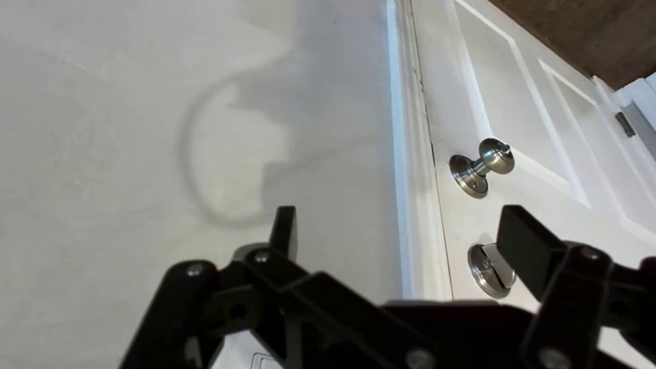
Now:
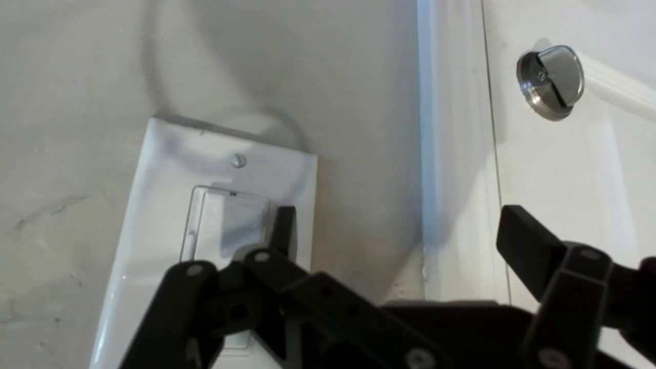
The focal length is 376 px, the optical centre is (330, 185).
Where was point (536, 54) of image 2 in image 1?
[480, 247]
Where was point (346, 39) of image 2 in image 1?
[352, 240]
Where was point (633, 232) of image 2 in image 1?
out of view
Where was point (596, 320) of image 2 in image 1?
on the gripper
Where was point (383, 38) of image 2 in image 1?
[375, 238]
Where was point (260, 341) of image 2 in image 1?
on the gripper
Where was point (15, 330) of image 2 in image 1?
out of view
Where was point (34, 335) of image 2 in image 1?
out of view
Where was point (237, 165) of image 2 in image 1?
hidden
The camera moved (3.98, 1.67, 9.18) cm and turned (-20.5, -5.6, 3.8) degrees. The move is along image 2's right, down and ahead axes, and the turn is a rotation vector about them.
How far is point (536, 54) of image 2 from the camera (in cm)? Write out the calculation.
In image 1: (480, 247)
Lens distortion: small
Corrected for the turn = (480, 247) rotated by (20.5, 5.6, -3.8) degrees = (526, 99)
Disparity in y = 99 - 54 = 45 px
Pixels from centre = 99 - 185 = -86 px
Depth = (focal length × move down - pixels from centre × move ahead) / disparity = (376 × 1.67 - (-86) × 9.18) / 45 = (627.92 - (-789.48)) / 45 = 1417.4 / 45 = 31.5 cm
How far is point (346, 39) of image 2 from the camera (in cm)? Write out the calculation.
In image 1: (352, 240)
Lens distortion: small
Corrected for the turn = (352, 240) rotated by (20.5, 5.6, -3.8) degrees = (389, 101)
Disparity in y = 101 - 39 = 62 px
Pixels from centre = 101 - 185 = -84 px
Depth = (focal length × move down - pixels from centre × move ahead) / disparity = (376 × 1.67 - (-84) × 9.18) / 62 = (627.92 - (-771.12)) / 62 = 1399.04 / 62 = 22.6 cm
